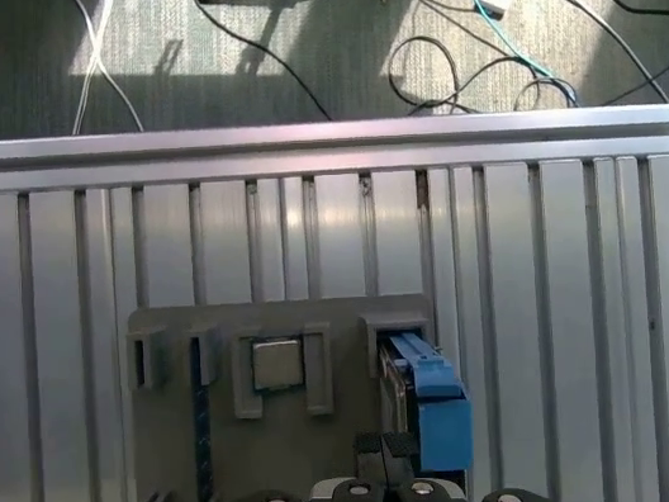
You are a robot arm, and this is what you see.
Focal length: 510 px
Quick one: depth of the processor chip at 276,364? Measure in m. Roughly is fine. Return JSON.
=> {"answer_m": 0.33}
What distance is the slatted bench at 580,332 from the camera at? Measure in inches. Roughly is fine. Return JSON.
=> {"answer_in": 14}
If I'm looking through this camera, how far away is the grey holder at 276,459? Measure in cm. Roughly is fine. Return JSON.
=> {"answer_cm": 34}
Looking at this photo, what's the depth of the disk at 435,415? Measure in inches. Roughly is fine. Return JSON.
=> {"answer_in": 8}
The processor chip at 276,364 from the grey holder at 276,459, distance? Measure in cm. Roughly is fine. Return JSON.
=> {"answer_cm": 7}
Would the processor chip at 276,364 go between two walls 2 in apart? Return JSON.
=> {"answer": true}
